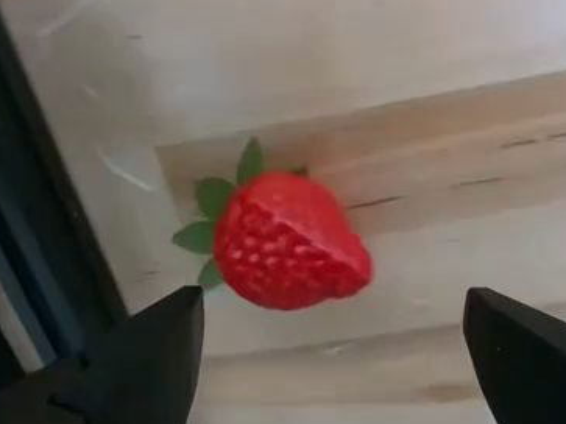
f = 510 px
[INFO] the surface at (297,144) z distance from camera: 0.126 meters
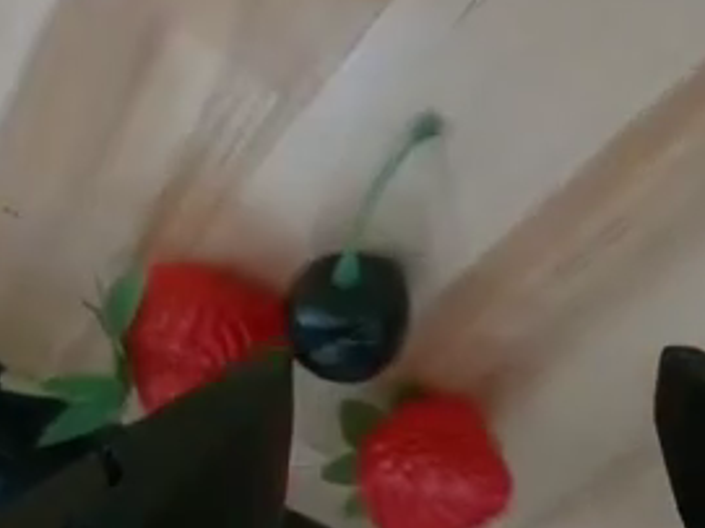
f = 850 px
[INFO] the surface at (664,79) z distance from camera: 0.127 meters
